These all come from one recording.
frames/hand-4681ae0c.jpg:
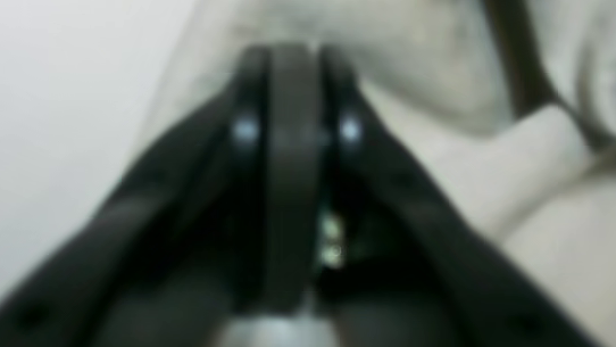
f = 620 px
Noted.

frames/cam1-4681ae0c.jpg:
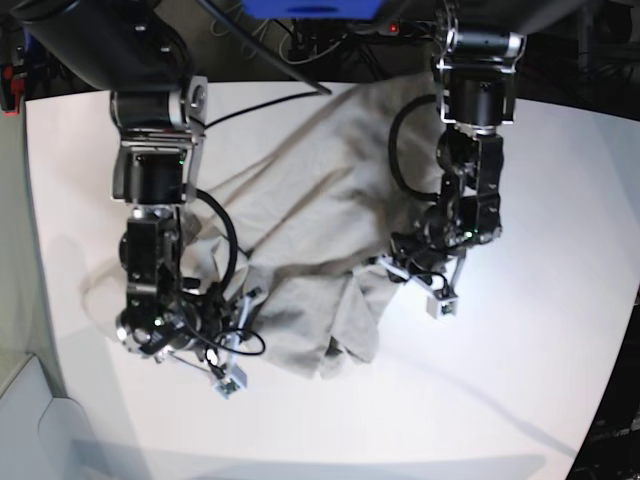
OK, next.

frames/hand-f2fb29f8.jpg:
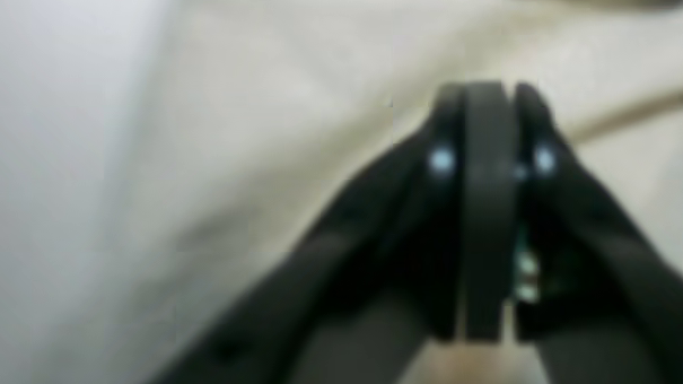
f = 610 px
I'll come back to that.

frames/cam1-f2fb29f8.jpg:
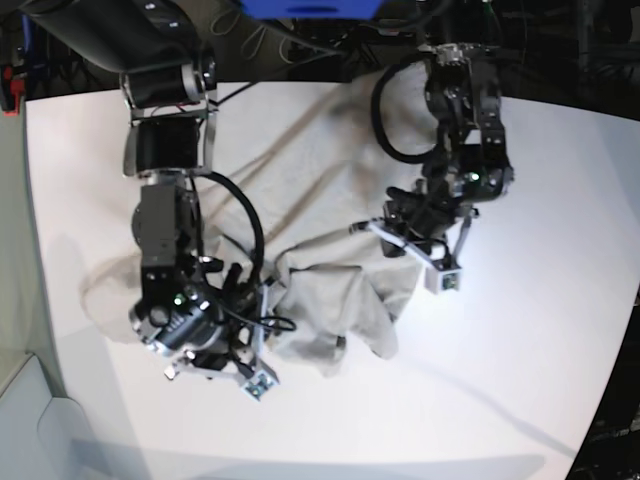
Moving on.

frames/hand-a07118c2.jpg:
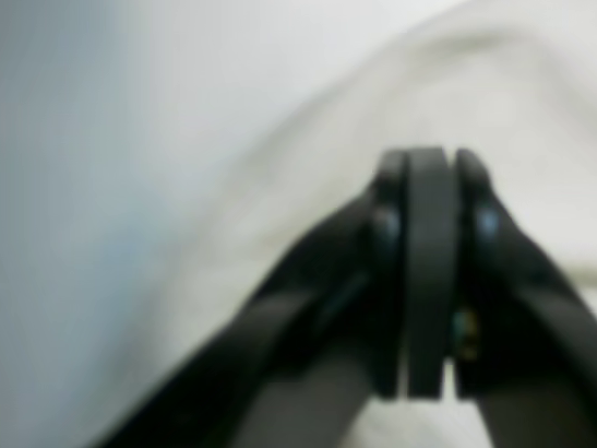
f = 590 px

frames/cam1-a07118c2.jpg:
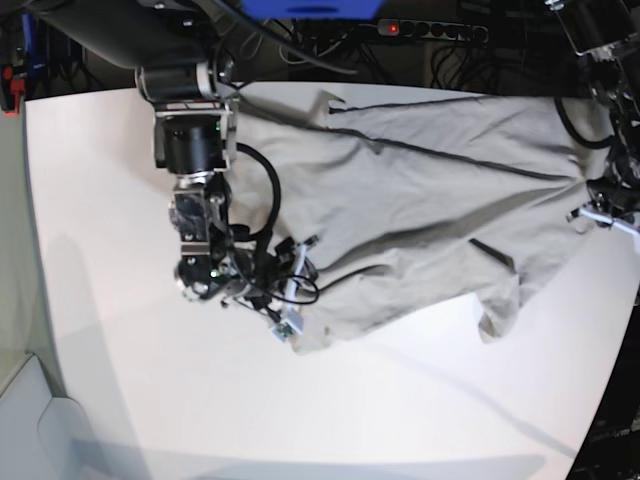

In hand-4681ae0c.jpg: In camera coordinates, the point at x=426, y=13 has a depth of 12.9 centimeters.
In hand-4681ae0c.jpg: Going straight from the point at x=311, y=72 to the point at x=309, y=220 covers 2.5 centimeters.
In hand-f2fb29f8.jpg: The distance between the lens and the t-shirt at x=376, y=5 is 17.7 centimeters.
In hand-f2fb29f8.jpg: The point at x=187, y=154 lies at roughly 17.4 centimeters from the camera.
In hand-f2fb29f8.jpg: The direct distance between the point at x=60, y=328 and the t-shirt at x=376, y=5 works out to 11.7 centimeters.
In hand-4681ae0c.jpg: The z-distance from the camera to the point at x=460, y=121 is 13.7 centimeters.
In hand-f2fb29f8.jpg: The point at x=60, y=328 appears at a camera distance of 17.4 centimeters.
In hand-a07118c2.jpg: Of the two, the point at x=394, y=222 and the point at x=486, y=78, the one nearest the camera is the point at x=394, y=222.
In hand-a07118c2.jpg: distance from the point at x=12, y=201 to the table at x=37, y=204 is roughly 0.8 centimeters
